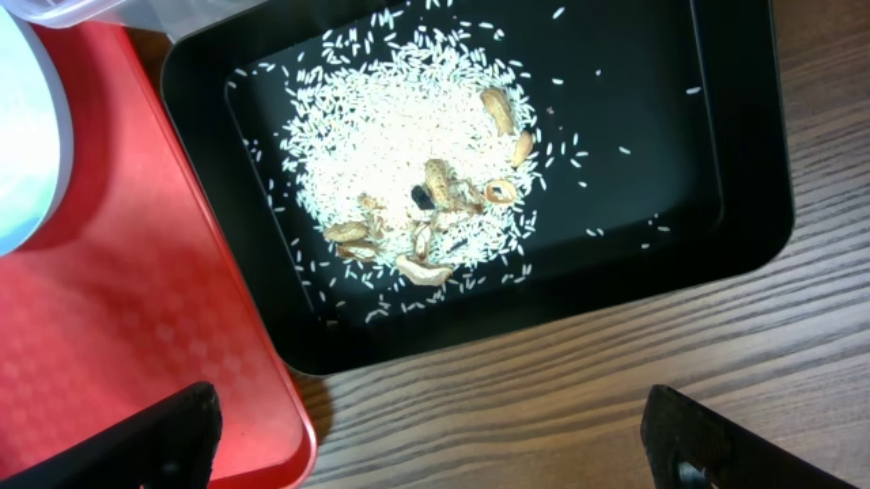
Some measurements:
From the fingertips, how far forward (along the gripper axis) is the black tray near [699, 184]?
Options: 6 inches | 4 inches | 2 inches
6 inches
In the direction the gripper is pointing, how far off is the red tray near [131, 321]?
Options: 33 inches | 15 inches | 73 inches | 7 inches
7 inches
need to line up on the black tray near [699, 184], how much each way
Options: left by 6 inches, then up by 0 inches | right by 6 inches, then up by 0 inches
right by 6 inches, then up by 0 inches
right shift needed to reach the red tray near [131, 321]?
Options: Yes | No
No
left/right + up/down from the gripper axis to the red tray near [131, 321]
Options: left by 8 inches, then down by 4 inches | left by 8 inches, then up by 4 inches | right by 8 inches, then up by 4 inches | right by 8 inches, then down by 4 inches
left by 8 inches, then down by 4 inches
